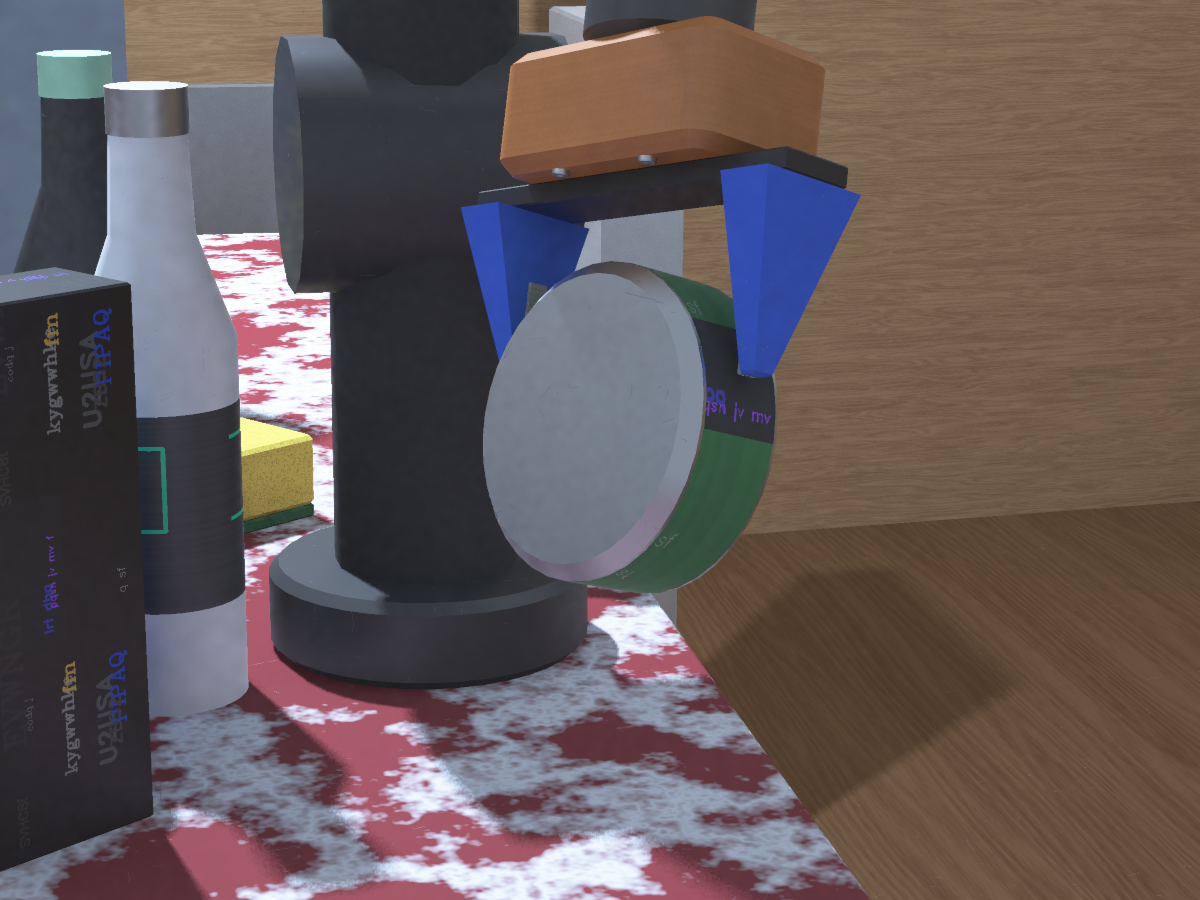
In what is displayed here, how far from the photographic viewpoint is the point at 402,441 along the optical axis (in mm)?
919

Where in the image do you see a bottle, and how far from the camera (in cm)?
(178, 406), 86.2 cm

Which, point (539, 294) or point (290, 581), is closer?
point (539, 294)

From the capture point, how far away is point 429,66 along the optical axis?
88.5 centimetres

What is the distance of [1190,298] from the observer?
4.28 m

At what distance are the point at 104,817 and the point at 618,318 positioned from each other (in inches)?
11.17

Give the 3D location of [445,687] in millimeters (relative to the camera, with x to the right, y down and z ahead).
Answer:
(-60, 92, 920)

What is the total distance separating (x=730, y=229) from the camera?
23.46 inches

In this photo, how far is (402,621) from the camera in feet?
2.98

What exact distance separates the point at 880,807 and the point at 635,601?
2.04 metres

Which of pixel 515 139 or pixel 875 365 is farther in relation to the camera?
pixel 875 365

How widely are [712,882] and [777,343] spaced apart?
0.738ft

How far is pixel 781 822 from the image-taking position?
2.622ft

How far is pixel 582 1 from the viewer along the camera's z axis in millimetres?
3846

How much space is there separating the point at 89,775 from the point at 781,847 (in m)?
0.23

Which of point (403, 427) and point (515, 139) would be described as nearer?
point (515, 139)

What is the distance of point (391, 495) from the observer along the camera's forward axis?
3.039 ft

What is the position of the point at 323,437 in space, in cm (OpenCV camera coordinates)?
(-15.1, -0.7, 129.8)
